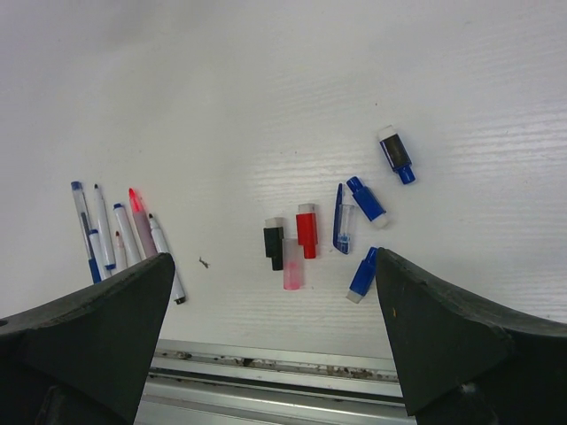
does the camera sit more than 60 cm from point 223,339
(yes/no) No
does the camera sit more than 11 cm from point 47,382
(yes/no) No
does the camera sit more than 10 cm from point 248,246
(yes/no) Yes
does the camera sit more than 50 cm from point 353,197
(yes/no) No
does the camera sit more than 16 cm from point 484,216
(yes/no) Yes
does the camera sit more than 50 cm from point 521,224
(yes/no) No
